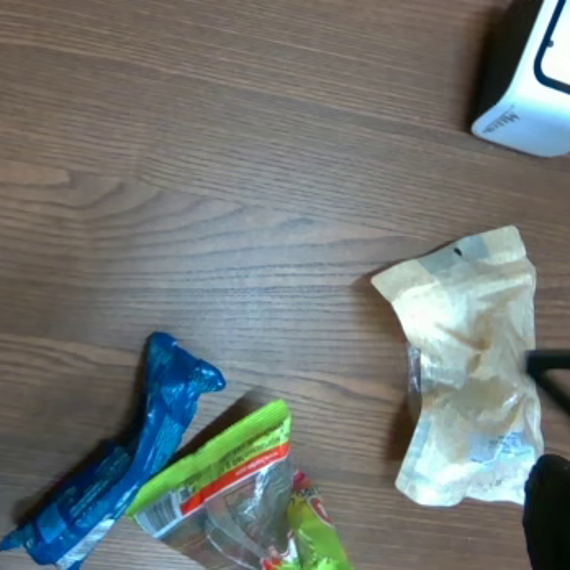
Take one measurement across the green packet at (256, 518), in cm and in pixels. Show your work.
Actual size: about 10.5 cm
Opposite edges: (179, 550), (317, 494)
Size in pixels = sqrt((317 - 179)^2 + (550 - 494)^2) = 149 px
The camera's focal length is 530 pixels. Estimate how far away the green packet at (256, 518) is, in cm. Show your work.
Depth = focal length * actual size / size in pixels = 530 * 10.5 / 149 = 37.3 cm
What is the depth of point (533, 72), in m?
0.383
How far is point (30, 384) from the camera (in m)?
0.379
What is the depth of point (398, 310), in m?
0.411
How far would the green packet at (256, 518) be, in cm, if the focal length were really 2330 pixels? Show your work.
Depth = focal length * actual size / size in pixels = 2330 * 10.5 / 149 = 164.2 cm
